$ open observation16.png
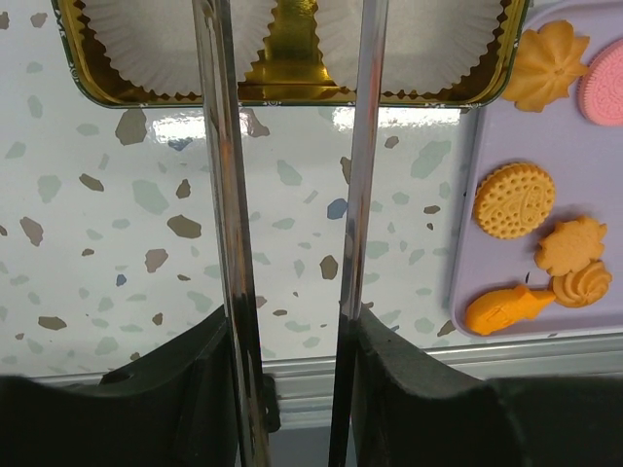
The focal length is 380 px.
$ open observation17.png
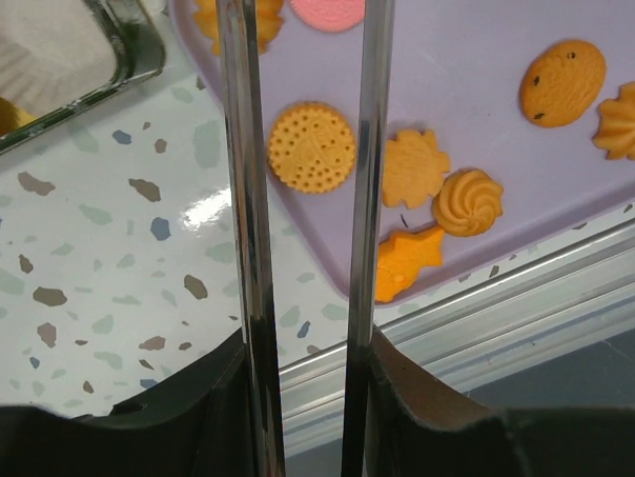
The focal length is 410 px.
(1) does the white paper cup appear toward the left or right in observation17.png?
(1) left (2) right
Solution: 1
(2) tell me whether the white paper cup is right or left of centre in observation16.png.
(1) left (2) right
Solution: 2
